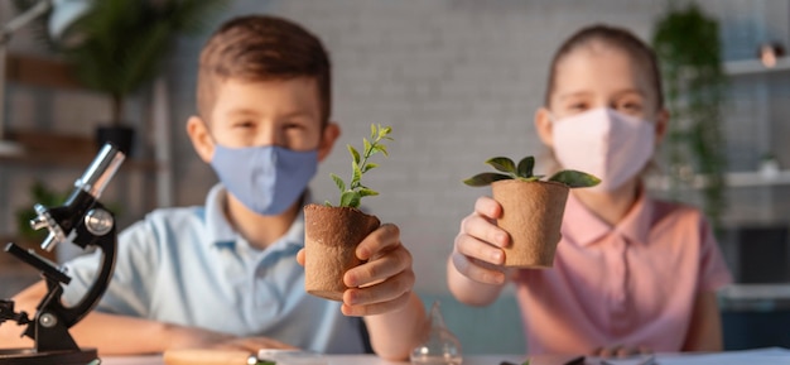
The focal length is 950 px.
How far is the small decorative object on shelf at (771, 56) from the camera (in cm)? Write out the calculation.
Opposite edges: (757, 54), (785, 54)
True span ≈ 14.7 cm
Span in the image = 785 - 757 = 28 px
Depth = focal length * true span / span in the image = 950 * 14.7 / 28 = 498.8 cm
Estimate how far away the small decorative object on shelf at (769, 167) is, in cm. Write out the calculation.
Opposite edges: (769, 152), (769, 179)
True span ≈ 14.3 cm
Span in the image = 179 - 152 = 27 px
Depth = focal length * true span / span in the image = 950 * 14.3 / 27 = 503.1 cm
